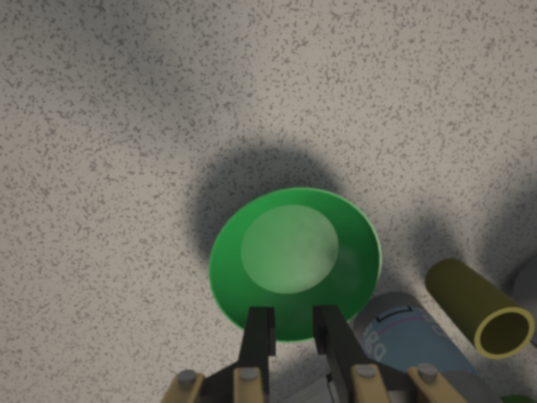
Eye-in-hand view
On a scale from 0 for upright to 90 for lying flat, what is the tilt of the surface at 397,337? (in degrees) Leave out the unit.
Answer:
0
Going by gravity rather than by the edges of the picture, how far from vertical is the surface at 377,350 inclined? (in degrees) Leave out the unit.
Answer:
0
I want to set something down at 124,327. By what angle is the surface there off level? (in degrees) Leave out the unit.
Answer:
0
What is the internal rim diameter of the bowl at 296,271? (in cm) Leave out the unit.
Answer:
8.5
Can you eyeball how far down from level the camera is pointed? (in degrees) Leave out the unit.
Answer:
70
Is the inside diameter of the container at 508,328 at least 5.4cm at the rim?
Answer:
no
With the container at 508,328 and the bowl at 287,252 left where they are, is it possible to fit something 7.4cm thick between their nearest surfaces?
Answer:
no
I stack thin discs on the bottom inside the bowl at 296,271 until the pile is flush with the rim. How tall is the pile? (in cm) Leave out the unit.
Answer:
2.2
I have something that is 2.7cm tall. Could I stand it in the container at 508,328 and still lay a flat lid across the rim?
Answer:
yes
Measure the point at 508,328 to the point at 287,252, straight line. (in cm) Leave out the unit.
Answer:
12.0
